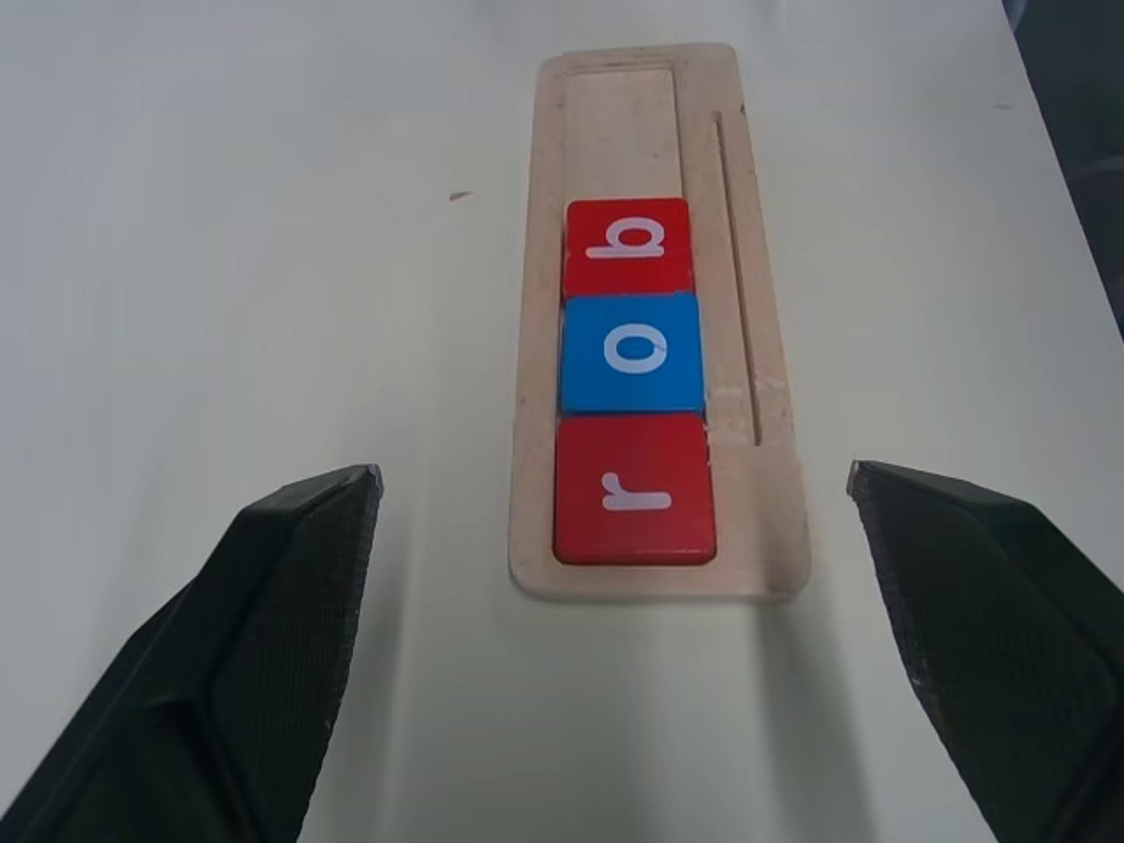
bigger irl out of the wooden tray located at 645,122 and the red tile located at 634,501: the wooden tray
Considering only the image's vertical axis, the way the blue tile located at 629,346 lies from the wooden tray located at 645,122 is down.
